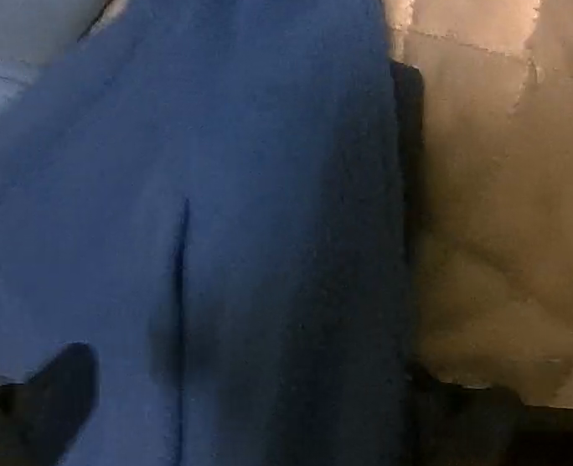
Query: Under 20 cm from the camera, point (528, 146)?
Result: Yes
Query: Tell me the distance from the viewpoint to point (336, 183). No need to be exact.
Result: 15 cm
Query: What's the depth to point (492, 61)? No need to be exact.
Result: 13 cm
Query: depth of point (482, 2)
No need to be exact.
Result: 13 cm
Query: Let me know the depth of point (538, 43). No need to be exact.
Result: 12 cm
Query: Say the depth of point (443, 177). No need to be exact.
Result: 14 cm
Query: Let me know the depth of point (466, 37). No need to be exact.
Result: 14 cm
